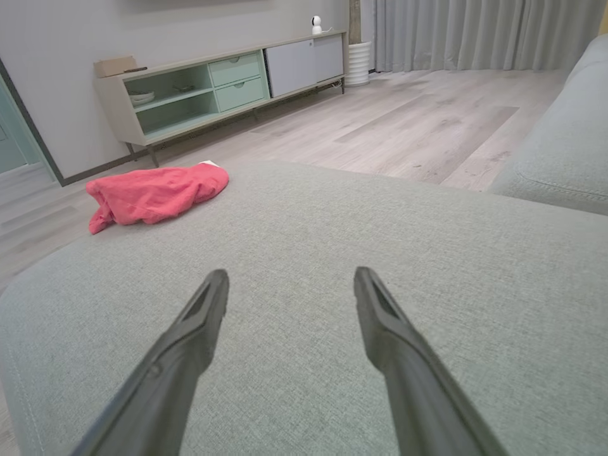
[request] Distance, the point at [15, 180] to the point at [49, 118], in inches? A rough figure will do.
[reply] 32 inches.
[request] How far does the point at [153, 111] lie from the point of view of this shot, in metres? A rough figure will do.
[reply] 1.98 metres.
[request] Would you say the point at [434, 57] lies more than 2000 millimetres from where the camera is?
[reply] Yes.
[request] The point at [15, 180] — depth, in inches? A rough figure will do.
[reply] 83 inches.
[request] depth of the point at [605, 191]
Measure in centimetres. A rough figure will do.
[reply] 42 centimetres.
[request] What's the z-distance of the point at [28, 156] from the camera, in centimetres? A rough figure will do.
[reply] 237 centimetres.
